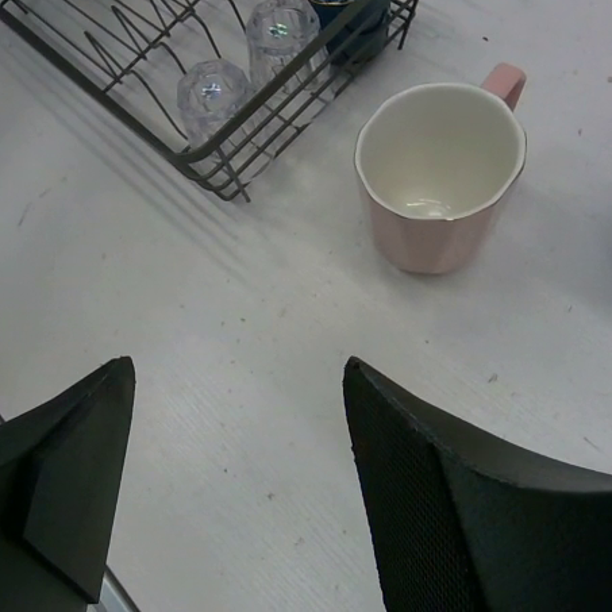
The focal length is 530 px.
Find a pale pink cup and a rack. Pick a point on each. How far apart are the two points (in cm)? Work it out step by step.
Pale pink cup: at (441, 151), depth ≈ 31.0 cm
Rack: at (123, 31), depth ≈ 50.8 cm
Offset in the image plane ≈ 28.6 cm
Depth offset = 50.8 − 31.0 = 19.8 cm
Straight-line distance = √(offset in the image plane² + depth offset²) = √(28.6² + 19.8²) = 34.8 cm
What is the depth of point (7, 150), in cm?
50.0
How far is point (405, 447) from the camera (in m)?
0.10
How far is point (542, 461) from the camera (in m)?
0.08
